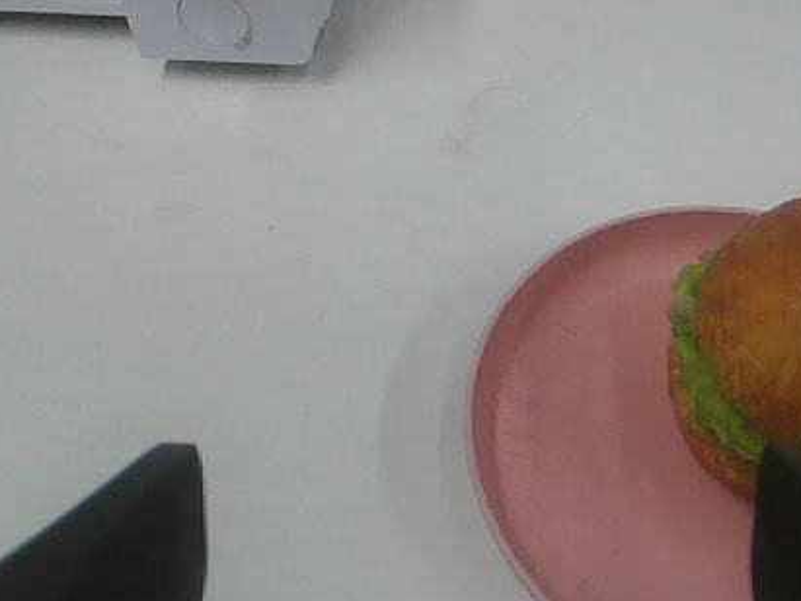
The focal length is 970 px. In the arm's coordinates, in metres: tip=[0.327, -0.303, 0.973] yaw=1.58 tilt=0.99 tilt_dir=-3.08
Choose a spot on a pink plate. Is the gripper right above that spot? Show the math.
Pink plate: pixel (583, 471)
Where the gripper would land: below the image
Error right in the image ≈ 0.028 m
Error up in the image ≈ 0.106 m
Image right, in the arm's axes = (cos(yaw), sin(yaw)) = (cos(1.58), sin(1.58)) = (-0.009, 1.000)
Image up, in the arm's axes = (-sin(yaw), cos(yaw)) = (-1.000, -0.009)
Move = error right × image right + error up × image up = 0.028 × (-0.009, 1.000) + 0.106 × (-1.000, -0.009) = (-0.106, 0.027) m
Target = tip + move = (0.327, -0.303) + (-0.106, 0.027) = (0.221, -0.276) m
Distance to move = √((-0.106)² + 0.027²) = 0.109 m
Lined up (within 0.02 m)? 0.109 ≥ 0.02, so no
